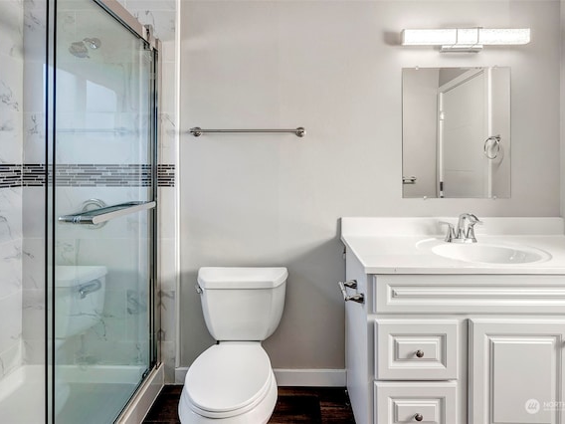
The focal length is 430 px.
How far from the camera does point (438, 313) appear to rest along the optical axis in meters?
1.50

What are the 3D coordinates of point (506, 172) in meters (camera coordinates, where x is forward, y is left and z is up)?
(2.17, -1.14, 0.20)

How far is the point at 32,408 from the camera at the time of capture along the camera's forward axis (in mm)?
2000

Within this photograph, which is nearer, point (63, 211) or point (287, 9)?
point (63, 211)

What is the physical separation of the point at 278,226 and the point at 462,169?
0.98 m

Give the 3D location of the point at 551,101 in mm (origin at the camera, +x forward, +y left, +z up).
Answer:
(2155, -1353, 558)

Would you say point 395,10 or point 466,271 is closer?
point 466,271

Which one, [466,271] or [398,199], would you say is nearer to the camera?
[466,271]

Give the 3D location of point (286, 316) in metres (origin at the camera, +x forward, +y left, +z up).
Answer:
(2.24, -0.02, -0.55)

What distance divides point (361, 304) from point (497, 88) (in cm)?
135

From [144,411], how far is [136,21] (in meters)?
1.75

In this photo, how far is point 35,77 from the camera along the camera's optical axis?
2.09m

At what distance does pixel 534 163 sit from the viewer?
217cm

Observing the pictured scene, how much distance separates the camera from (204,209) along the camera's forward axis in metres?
2.21

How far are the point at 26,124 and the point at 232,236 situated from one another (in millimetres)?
1145

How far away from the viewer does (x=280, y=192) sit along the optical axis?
2.20 meters

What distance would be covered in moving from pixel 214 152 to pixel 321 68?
27.4 inches

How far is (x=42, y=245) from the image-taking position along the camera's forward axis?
2141mm

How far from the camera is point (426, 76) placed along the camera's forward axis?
2152 mm

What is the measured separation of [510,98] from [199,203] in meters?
1.67

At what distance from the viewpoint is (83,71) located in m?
1.45
